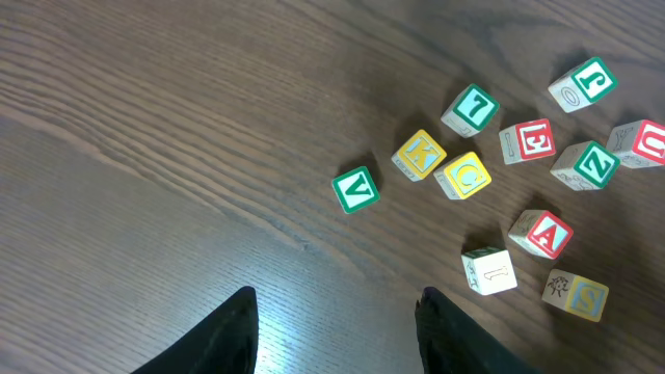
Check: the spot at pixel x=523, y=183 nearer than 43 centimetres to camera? Yes.
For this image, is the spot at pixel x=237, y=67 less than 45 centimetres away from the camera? Yes.
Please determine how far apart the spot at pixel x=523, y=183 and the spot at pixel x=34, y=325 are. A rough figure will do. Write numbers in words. Forty-five centimetres.
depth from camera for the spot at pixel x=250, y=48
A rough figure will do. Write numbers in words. Thirty-one centimetres.
